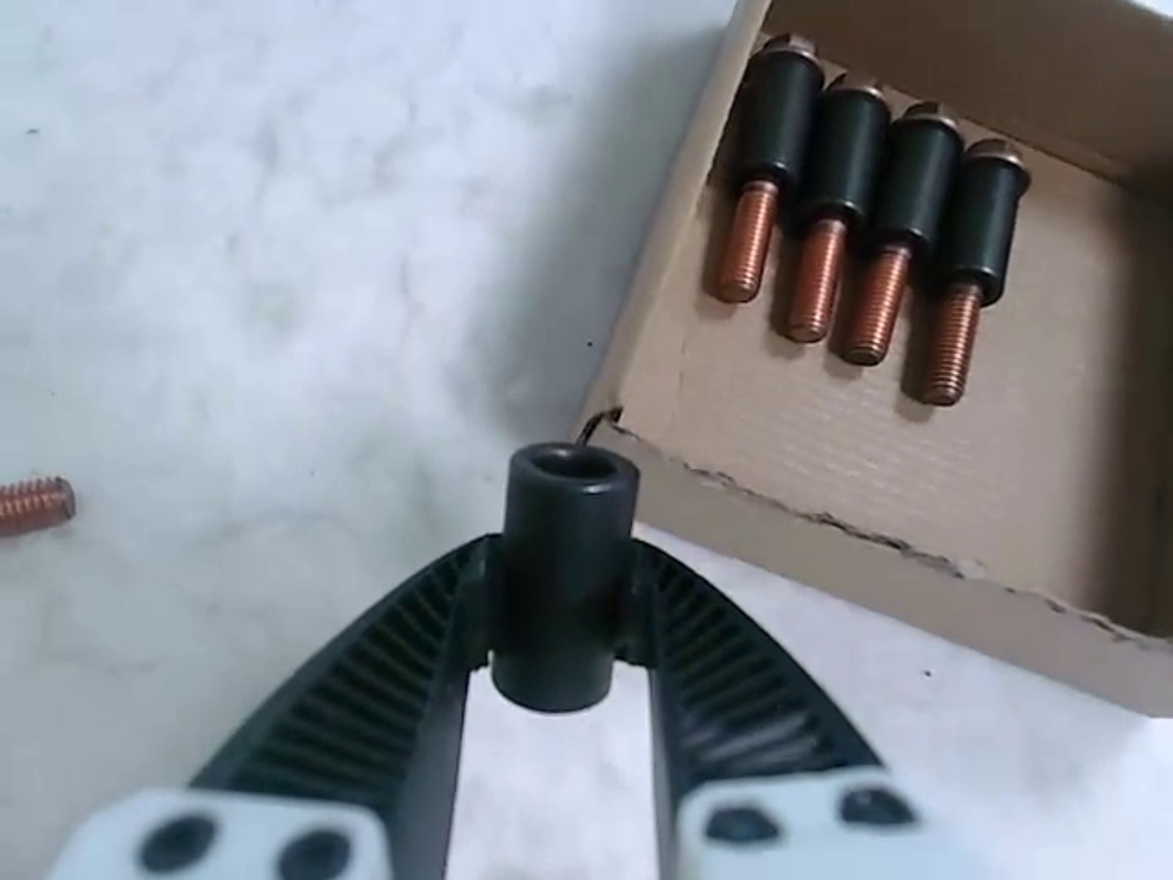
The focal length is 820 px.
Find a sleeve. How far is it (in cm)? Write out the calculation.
Location: (559, 633)
Opposite edges: (549, 712), (569, 441)
Size in the image = √((569 − 549)² + (712 − 441)²) = 272 px
Real size ≈ 4.2 cm
Depth = focal length × real size / size in the image = 820 × 4.2 / 272 = 12.7 cm
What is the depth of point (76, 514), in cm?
16.4
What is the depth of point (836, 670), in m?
0.180
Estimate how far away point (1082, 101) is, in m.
0.220
